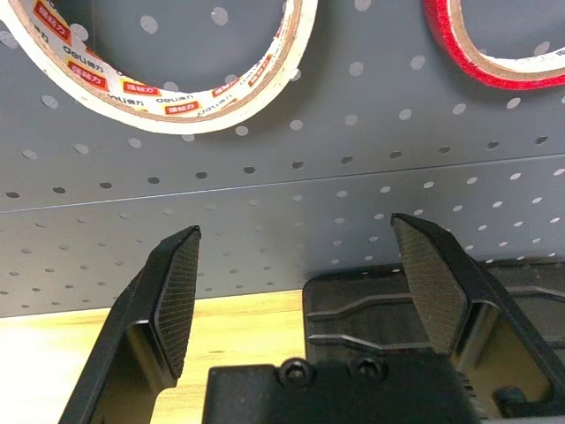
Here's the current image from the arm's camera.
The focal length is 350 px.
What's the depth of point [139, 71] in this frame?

15.6 cm

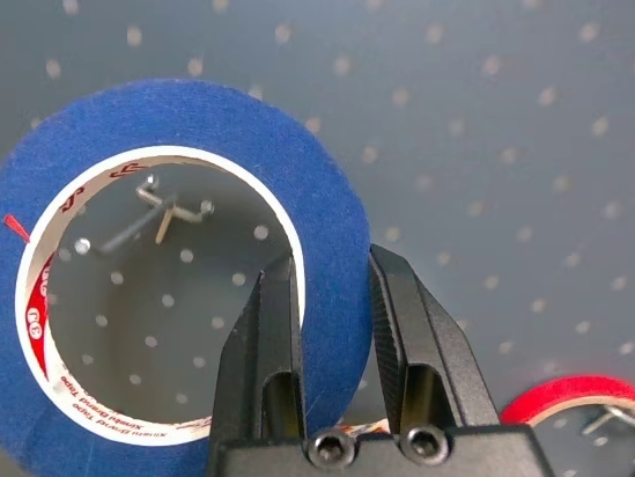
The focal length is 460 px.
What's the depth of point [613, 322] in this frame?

22.6 cm

